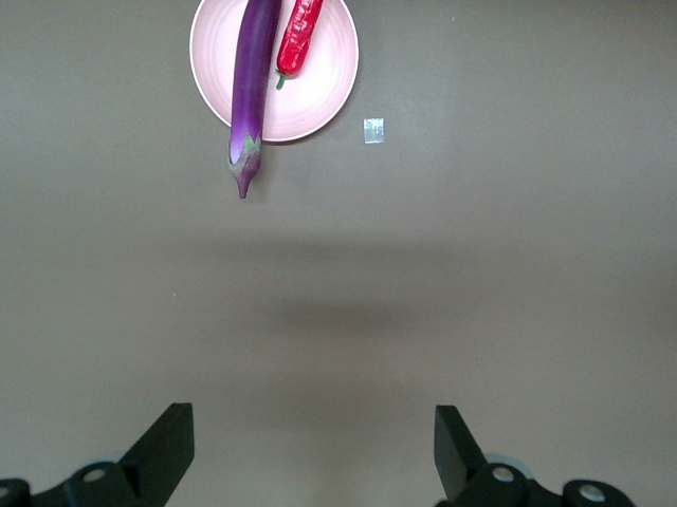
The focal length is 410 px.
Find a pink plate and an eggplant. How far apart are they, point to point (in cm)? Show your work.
Pink plate: at (311, 97), depth ~ 50.5 cm
Eggplant: at (257, 29), depth ~ 45.4 cm
Difference across the image ~ 8.1 cm
Depth difference = 50.5 - 45.4 = 5.1 cm
Distance = sqrt(difference across the image**2 + depth difference**2) = sqrt(8.1**2 + 5.1**2) = 9.6 cm
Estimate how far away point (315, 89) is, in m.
0.504
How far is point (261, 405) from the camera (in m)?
0.595
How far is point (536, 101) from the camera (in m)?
0.502
